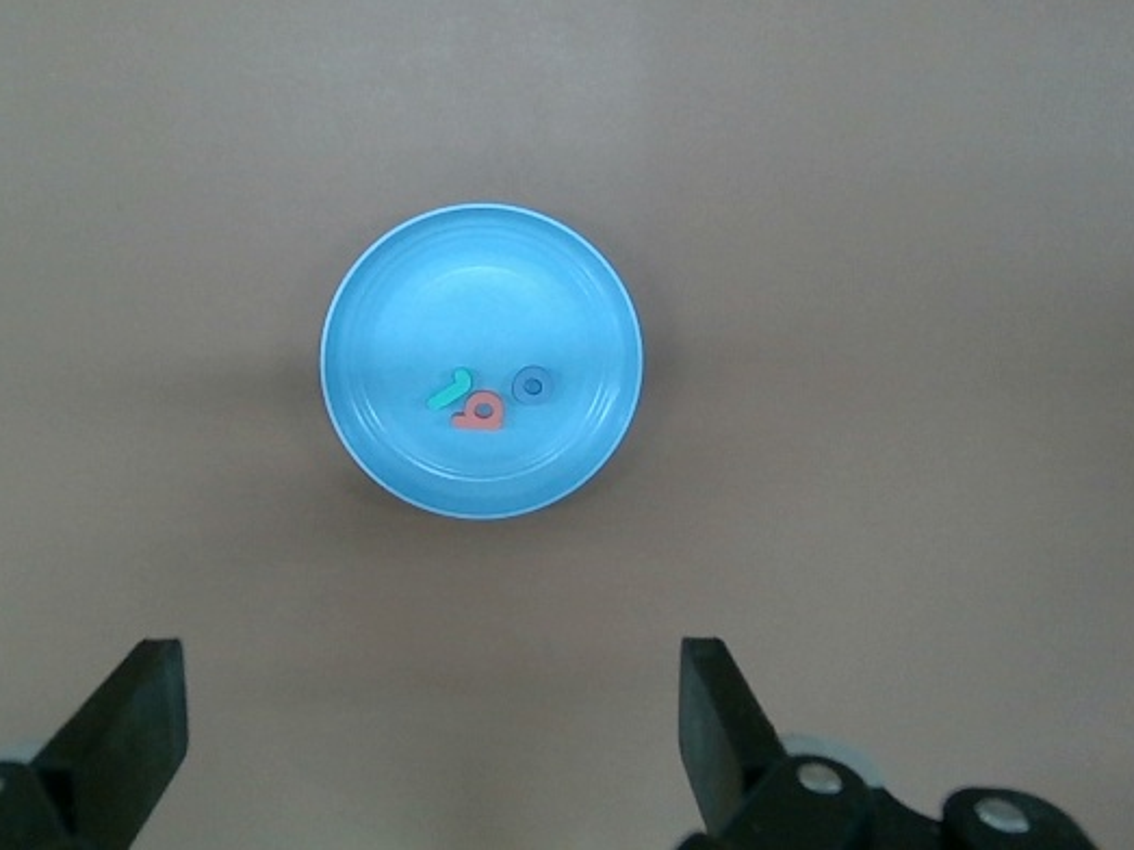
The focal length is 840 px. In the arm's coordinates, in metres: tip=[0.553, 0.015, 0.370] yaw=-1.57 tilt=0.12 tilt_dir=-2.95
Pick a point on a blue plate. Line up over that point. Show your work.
Blue plate: at (484, 330)
Where the gripper would land: (458, 320)
Gap right in the picture ≈ 0.016 m
Gap up in the picture ≈ -0.007 m
Picture right, in the arm's axes = (cos(yaw), sin(yaw)) = (cos(-1.57), sin(-1.57)) = (0.001, -1.000)
Picture up, in the arm's axes = (-sin(yaw), cos(yaw)) = (1.000, 0.001)
Move = gap right × picture right + gap up × picture up = 0.016 × (0.001, -1.000) + (-0.007) × (1.000, 0.001) = (-0.007, -0.016) m
Target = tip + move = (0.553, 0.015) + (-0.007, -0.016) = (0.546, -0.001) m
Length of the move = √((-0.007)² + (-0.016)²) = 0.017 m
Lined up before the move (within 0.02 m)? 0.017 < 0.02, so yes
